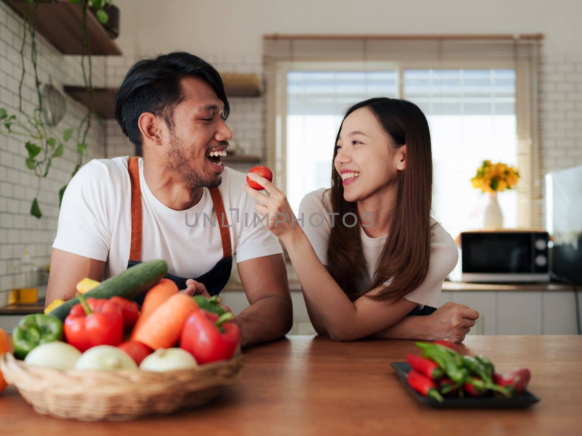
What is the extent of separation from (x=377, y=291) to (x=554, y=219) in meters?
2.86

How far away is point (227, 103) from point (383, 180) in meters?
0.66

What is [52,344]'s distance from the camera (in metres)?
0.86

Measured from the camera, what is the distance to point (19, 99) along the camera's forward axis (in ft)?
8.80

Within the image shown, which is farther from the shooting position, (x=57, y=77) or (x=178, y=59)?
(x=57, y=77)

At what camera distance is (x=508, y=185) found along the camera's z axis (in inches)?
151

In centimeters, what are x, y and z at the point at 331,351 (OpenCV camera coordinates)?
(10, 34, 139)

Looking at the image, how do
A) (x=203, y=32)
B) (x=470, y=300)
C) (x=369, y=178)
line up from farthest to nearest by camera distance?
(x=203, y=32) → (x=470, y=300) → (x=369, y=178)

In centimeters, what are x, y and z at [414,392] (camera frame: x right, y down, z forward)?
(22, 30, 95)

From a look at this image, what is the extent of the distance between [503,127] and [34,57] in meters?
3.42

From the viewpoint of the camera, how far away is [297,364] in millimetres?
1225

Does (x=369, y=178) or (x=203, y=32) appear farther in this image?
(x=203, y=32)

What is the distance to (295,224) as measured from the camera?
157 cm

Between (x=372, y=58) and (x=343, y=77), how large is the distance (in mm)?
270

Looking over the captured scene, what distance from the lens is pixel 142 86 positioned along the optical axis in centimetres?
188

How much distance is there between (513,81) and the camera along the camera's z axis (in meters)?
4.40

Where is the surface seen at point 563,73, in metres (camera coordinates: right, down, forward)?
(2.15, -1.14, 4.37)

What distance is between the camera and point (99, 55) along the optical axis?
3508mm

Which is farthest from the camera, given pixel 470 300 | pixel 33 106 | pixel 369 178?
pixel 470 300

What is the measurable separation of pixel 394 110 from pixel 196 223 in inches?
30.7

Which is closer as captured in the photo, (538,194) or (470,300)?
(470,300)

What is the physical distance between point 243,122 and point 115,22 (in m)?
1.37

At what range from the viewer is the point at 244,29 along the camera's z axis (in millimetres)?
4328
